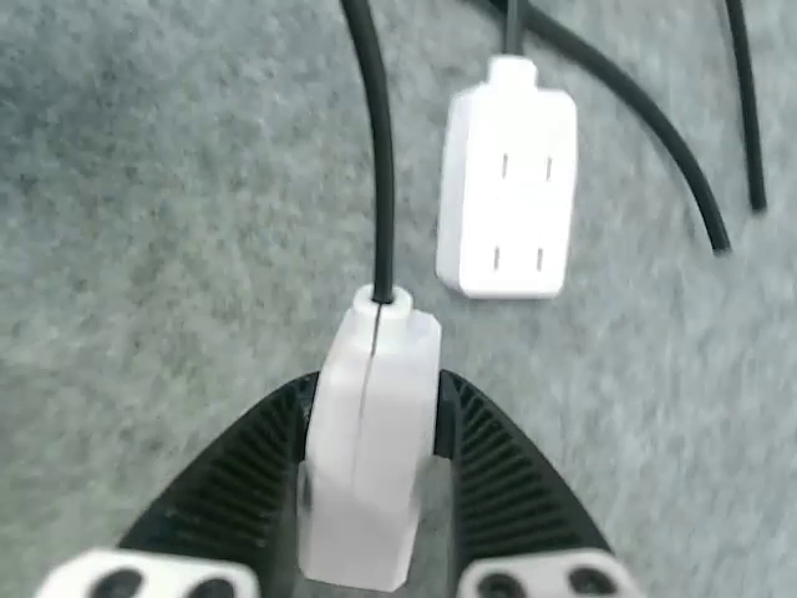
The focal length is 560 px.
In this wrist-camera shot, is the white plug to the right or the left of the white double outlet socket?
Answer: left
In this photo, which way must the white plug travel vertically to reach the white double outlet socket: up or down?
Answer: up
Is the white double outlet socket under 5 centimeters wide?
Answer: yes
